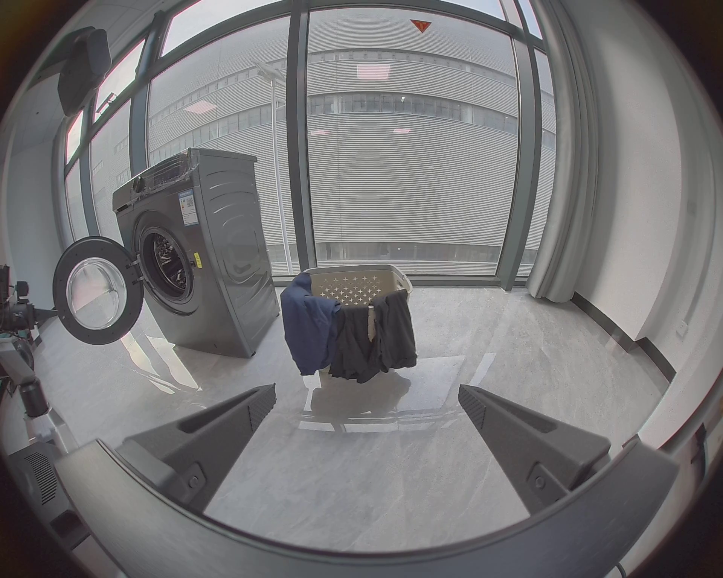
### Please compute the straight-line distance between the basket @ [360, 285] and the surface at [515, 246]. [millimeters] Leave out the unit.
1181

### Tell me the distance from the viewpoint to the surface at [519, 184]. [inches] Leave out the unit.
40.1

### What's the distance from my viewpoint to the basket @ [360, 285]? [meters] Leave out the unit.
0.820

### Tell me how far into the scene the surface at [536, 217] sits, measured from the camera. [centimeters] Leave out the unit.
105.9

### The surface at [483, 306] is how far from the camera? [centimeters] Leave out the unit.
113.2

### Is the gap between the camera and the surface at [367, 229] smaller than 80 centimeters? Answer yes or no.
no

